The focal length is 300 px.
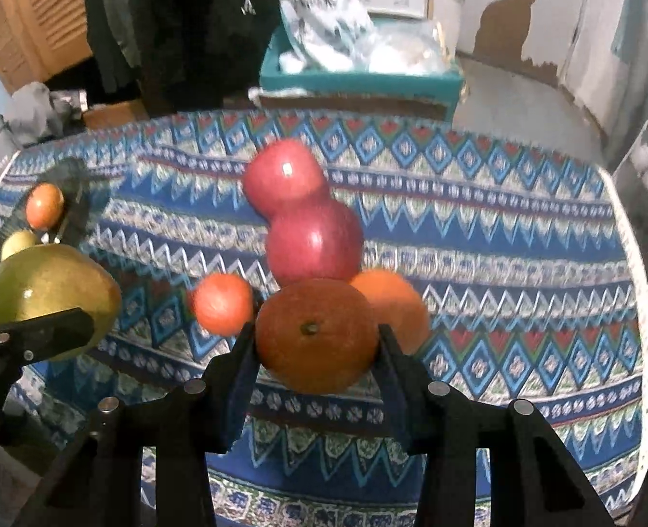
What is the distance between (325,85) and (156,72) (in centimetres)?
37.9

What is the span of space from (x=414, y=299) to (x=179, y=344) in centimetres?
17.7

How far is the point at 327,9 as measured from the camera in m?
0.416

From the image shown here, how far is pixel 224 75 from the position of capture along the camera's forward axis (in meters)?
0.594

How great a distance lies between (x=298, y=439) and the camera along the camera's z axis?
17.5 cm

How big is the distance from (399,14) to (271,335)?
2.502 feet

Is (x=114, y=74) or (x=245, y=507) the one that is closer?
(x=245, y=507)

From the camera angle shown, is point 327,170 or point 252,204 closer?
point 252,204

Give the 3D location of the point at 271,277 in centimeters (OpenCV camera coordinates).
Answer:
(-4.3, 1.2, 24.0)

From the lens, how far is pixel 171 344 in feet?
0.685

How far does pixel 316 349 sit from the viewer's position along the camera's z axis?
94mm

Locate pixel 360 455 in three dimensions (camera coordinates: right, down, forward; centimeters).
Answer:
(2.5, 12.6, 16.5)

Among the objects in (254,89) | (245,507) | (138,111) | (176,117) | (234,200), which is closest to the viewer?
(245,507)

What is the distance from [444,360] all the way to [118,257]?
0.295 metres

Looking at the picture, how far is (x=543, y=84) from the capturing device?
1.093 metres

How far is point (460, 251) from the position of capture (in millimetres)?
245

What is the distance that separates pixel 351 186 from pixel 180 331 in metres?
0.200

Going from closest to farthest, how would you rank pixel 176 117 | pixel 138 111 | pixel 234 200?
pixel 234 200, pixel 176 117, pixel 138 111

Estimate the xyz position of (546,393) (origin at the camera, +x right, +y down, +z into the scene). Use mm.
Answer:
(183, 107, 176)

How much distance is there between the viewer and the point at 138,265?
23.2cm

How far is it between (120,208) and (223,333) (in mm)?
181

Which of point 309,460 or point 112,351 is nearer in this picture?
point 309,460

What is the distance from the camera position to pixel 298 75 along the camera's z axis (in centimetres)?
40.8
